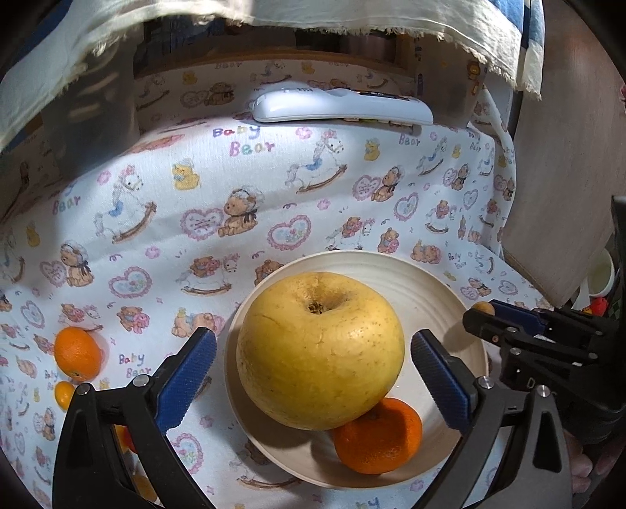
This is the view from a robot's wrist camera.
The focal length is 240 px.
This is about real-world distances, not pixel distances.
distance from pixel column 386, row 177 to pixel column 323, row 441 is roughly 8.3 inches
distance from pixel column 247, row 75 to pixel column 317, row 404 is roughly 11.1 inches
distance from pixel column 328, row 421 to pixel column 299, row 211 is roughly 5.6 inches
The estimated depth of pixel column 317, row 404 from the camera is 2.9 inches.
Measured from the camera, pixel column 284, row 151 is 5.5 inches away.
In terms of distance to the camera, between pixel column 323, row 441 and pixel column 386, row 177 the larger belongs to pixel column 386, row 177.
